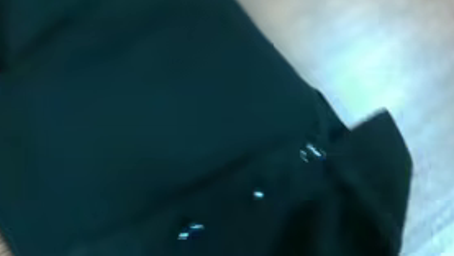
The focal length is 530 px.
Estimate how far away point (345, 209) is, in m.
0.263
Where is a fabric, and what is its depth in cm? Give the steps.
Pixel: (195, 207)
Opposite edges: (4, 237), (284, 59)
Size in pixels = sqrt((284 - 4)^2 + (237 - 59)^2) = 332 px
Real size ≈ 15.2 cm
Depth = focal length * real size / size in pixels = 530 * 15.2 / 332 = 24.3 cm
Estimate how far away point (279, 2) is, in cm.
32.9
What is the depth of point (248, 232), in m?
0.241
